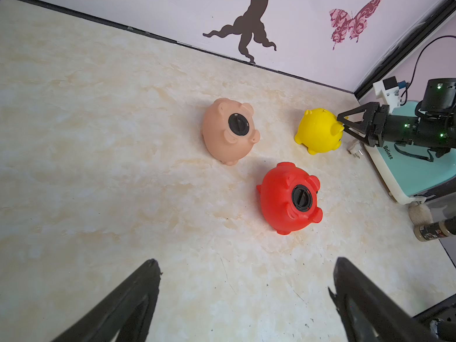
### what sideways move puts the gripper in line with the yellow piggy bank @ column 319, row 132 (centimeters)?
18.3 cm right

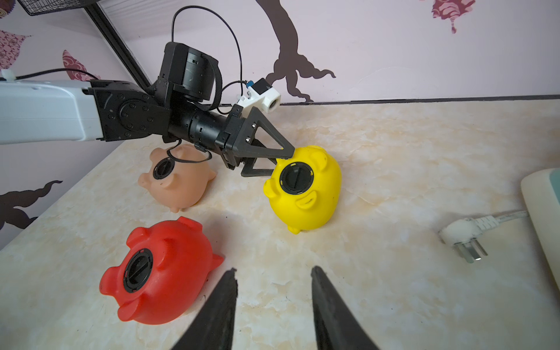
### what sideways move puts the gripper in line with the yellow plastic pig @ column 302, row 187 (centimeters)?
3.6 cm right

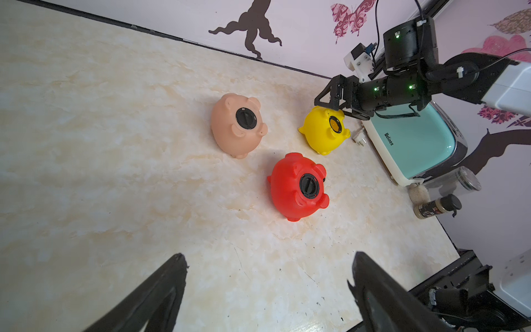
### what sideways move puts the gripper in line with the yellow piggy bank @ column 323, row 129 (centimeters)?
14.0 cm right

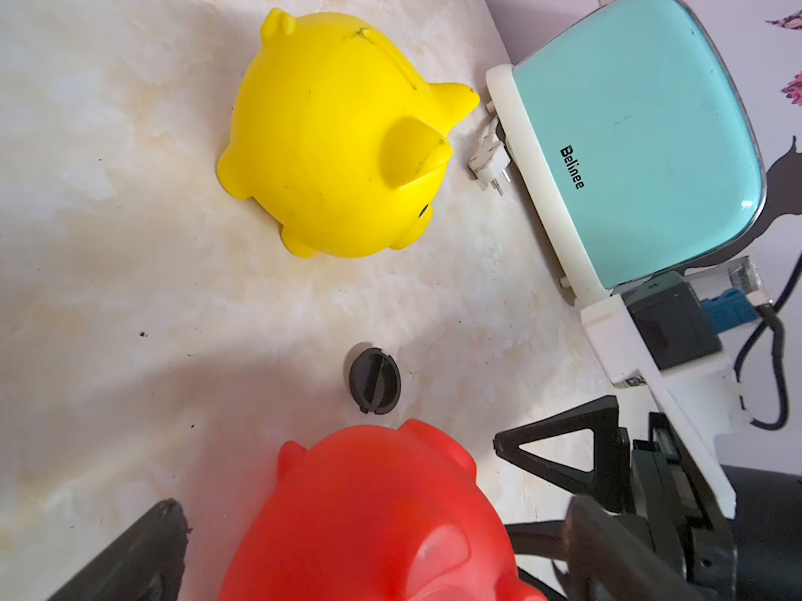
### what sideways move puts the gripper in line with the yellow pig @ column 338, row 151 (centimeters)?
1.4 cm left

